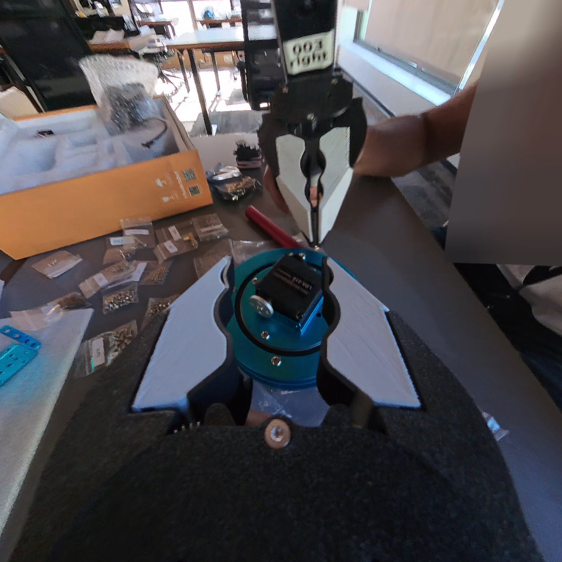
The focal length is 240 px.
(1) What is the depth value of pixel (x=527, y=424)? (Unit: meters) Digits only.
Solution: 0.196
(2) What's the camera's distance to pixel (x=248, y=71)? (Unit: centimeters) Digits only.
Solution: 174.7
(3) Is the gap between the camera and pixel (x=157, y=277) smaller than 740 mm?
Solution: Yes
